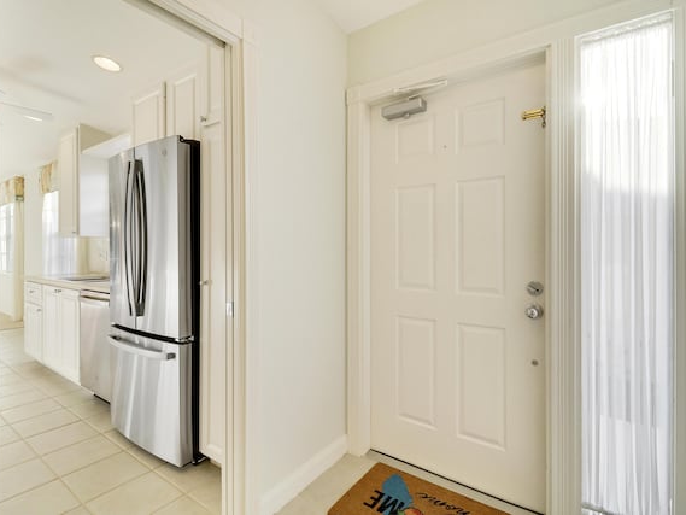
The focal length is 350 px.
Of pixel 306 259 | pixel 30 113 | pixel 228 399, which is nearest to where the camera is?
pixel 228 399

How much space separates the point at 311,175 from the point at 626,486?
1953 mm

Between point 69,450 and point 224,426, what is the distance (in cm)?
137

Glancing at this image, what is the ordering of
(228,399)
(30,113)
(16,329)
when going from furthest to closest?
(16,329), (30,113), (228,399)

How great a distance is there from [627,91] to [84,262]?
17.2 feet

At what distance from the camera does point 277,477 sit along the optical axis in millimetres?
1702

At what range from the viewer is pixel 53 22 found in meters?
1.95

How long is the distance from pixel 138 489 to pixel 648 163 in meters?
2.79

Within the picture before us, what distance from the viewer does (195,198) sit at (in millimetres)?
2000

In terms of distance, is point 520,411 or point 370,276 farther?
point 370,276

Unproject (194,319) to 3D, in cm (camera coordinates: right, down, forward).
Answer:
(-85, 35, 200)

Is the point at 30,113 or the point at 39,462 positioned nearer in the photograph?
the point at 39,462

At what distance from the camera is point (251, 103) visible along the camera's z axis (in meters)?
1.55

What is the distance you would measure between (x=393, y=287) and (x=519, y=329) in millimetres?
684

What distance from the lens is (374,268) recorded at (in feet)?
7.12

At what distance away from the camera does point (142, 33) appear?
6.73 ft

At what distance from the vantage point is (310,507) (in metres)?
1.69

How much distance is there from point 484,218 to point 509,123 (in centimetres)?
47

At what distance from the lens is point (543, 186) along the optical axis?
64.9 inches

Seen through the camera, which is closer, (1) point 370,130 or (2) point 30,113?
(1) point 370,130

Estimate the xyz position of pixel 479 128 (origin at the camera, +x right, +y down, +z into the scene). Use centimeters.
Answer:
(69, -65, 181)

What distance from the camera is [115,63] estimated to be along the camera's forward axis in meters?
2.38

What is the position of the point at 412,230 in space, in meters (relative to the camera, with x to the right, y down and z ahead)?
(0.39, -0.15, 2.02)
